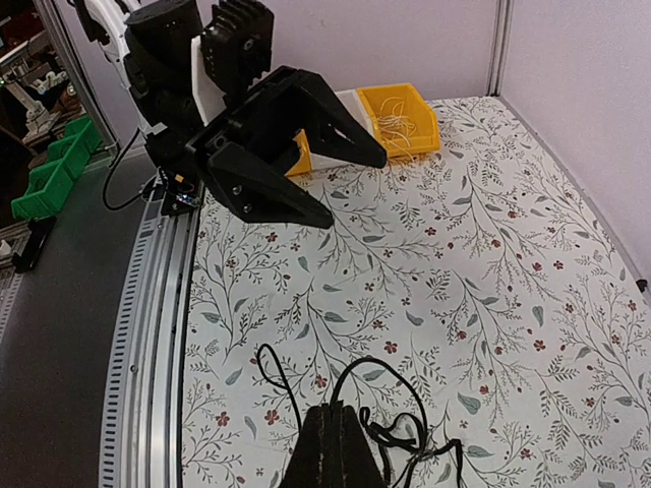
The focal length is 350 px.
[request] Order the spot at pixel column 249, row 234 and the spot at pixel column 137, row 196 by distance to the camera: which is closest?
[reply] The spot at pixel column 249, row 234.
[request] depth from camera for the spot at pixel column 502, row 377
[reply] 36.5cm.
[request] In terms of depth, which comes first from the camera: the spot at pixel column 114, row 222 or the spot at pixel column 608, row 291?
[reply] The spot at pixel column 608, row 291.
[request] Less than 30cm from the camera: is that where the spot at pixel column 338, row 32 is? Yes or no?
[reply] No.
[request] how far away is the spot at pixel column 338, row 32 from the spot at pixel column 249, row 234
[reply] 49.2cm.
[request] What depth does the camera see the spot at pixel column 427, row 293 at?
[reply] 45.4cm.
